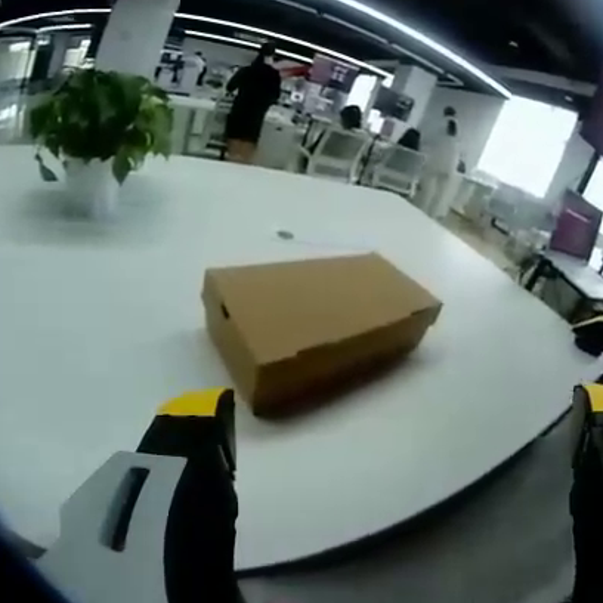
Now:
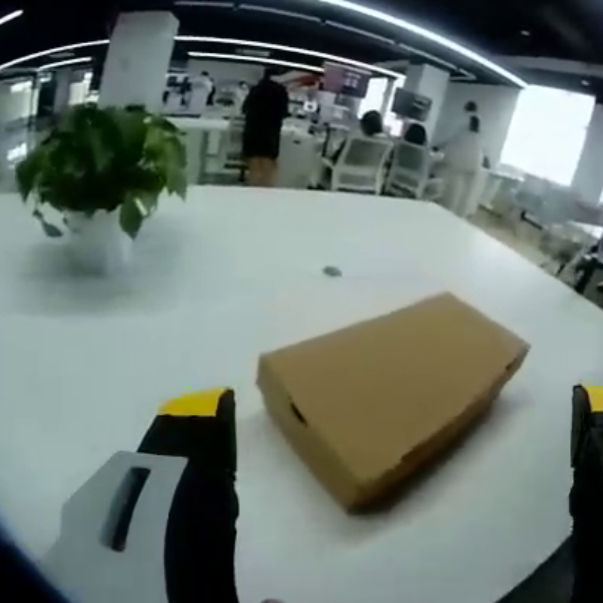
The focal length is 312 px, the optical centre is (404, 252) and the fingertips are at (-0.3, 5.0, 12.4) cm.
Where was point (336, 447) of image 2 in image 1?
[248, 336]
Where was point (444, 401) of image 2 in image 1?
[347, 323]
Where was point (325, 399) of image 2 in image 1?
[249, 303]
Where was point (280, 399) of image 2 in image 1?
[214, 303]
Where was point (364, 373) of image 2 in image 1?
[285, 292]
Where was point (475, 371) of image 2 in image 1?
[382, 310]
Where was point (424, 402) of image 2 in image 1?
[331, 319]
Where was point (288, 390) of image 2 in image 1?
[222, 294]
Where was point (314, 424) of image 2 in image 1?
[235, 318]
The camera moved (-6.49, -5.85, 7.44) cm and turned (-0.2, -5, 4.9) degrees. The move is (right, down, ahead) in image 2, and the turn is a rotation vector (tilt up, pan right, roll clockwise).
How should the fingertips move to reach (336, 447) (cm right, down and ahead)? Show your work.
Same point in image 1: (248, 336)
Lens distortion: too large to triangulate
Depth ~ 19.9 cm
Right of the camera ~ -5.2 cm
Down from the camera ~ 14.7 cm
From the fingertips = (right, down, depth) - fingertips = (-5.2, 14.7, 19.9) - (-0.3, 5.0, 12.4) = (-4.9, 9.7, 7.5) cm
Between the fingers? no
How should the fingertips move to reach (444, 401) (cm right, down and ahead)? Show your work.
Same point in image 1: (347, 323)
Lens distortion: too large to triangulate
Depth ~ 27.2 cm
Right of the camera ~ 3.7 cm
Down from the camera ~ 14.1 cm
From the fingertips = (right, down, depth) - fingertips = (3.7, 14.1, 27.2) - (-0.3, 5.0, 12.4) = (4.0, 9.1, 14.8) cm
Between the fingers? no
